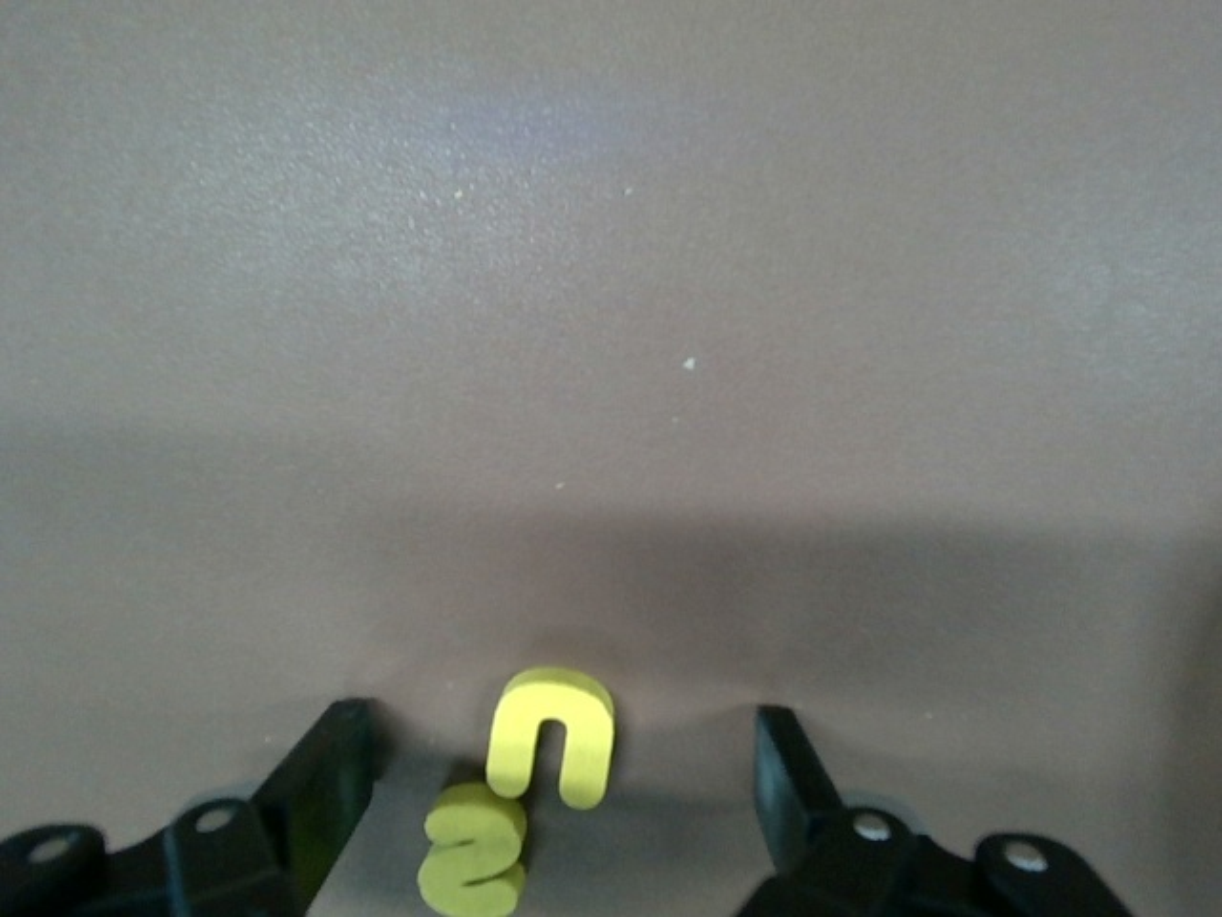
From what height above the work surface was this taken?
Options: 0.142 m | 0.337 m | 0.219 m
0.142 m
